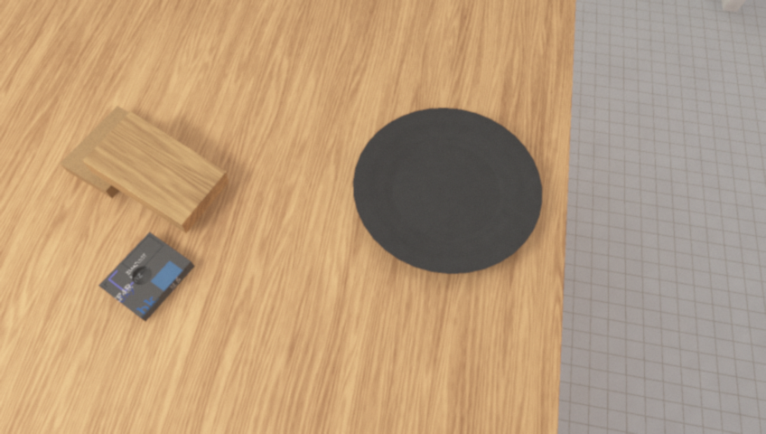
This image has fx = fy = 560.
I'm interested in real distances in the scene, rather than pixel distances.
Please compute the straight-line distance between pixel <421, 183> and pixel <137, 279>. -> 0.375 m
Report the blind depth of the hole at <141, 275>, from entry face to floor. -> 0.008 m
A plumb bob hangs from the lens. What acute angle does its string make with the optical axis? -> 26°
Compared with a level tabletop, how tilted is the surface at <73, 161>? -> 0°
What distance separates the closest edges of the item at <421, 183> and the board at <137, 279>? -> 0.211 m
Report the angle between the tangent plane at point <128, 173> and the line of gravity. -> 80°
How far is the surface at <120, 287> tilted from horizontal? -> 0°
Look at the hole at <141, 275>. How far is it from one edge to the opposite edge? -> 0.024 m
